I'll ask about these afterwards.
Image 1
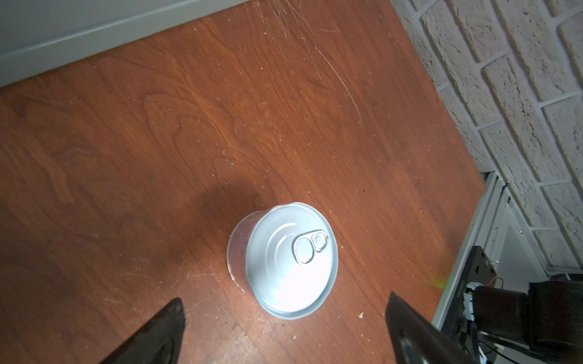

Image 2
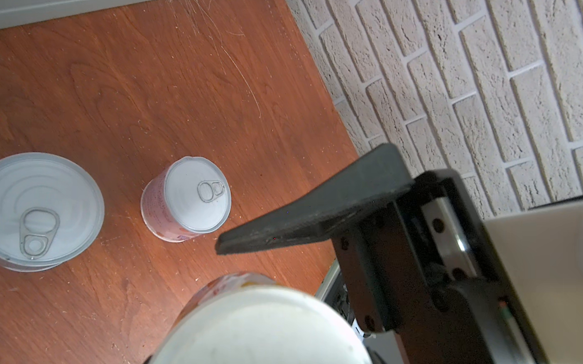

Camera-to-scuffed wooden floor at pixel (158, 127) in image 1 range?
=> 17.8 cm
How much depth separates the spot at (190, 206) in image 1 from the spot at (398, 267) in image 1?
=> 10.4 cm
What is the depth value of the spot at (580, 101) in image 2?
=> 53.1 cm
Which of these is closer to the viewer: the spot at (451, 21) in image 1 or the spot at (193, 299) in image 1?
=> The spot at (193, 299) in image 1
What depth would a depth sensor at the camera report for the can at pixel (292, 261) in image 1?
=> 14.7 cm
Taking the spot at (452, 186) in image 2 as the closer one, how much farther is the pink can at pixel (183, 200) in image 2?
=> 13.7 cm
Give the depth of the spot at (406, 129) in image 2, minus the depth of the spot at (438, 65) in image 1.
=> 23.7 cm
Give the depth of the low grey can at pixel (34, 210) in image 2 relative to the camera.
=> 17.4 cm
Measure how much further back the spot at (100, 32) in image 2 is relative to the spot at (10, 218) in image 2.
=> 14.0 cm
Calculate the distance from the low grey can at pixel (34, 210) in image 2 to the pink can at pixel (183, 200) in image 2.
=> 11.2 cm
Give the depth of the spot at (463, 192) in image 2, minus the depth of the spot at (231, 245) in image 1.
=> -5.6 cm
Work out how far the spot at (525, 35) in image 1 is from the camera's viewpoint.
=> 34.6 cm
